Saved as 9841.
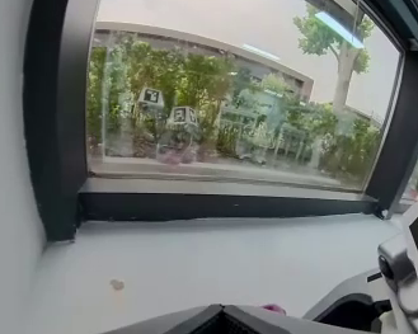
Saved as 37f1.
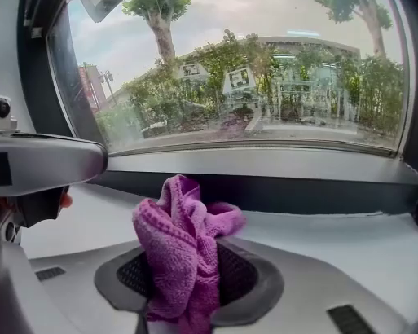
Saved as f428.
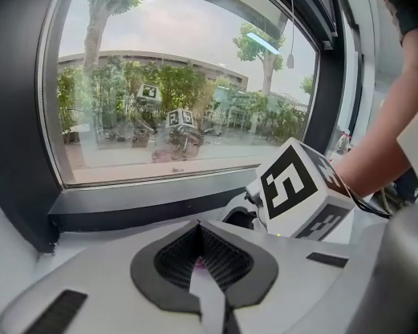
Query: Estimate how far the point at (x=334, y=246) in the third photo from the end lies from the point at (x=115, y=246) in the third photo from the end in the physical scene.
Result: roughly 40.4 cm
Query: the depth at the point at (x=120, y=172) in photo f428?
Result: roughly 21.9 cm
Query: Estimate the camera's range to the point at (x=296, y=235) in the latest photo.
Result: roughly 7.1 cm
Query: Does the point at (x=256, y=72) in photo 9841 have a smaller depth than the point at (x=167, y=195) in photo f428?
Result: no
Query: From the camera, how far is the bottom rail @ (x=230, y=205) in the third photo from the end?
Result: roughly 34.8 cm
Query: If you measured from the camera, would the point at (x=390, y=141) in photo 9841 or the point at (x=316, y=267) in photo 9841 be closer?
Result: the point at (x=316, y=267) in photo 9841
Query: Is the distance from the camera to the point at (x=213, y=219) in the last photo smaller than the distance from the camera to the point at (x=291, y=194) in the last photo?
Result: no
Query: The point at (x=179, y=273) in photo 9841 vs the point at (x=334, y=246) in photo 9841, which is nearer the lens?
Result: the point at (x=179, y=273) in photo 9841
